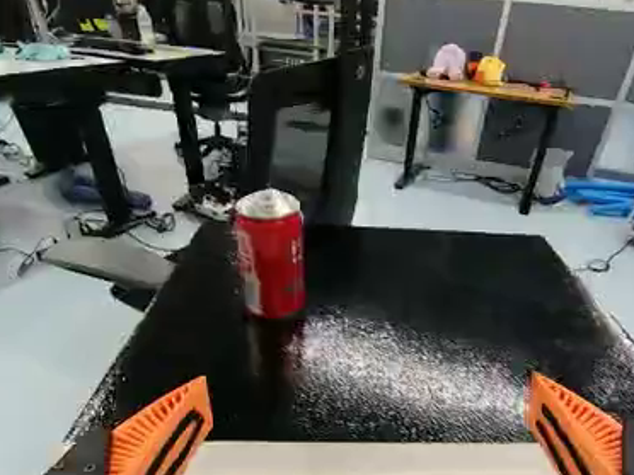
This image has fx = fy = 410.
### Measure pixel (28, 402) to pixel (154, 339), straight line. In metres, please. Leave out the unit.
1.24

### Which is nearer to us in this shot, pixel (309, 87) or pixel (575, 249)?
pixel (309, 87)

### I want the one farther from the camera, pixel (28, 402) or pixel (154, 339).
pixel (28, 402)

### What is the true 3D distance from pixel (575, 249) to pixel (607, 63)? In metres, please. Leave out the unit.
1.23

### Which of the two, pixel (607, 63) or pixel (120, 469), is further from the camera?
pixel (607, 63)

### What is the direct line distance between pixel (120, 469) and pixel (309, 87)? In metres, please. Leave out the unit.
0.61

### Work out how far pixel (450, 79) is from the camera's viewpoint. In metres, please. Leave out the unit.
2.66

